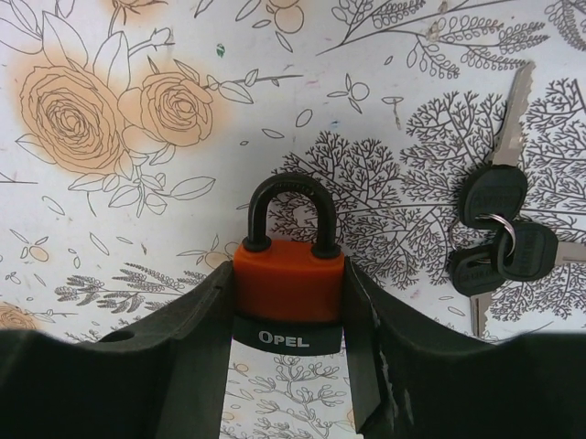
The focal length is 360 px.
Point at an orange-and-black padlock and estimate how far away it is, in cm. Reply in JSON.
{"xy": [287, 279], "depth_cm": 13.0}
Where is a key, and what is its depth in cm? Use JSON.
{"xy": [540, 251], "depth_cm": 13.0}
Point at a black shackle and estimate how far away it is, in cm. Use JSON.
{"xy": [289, 182], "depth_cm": 12.3}
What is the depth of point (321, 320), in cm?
13.6
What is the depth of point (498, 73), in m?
0.11
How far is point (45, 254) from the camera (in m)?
0.17
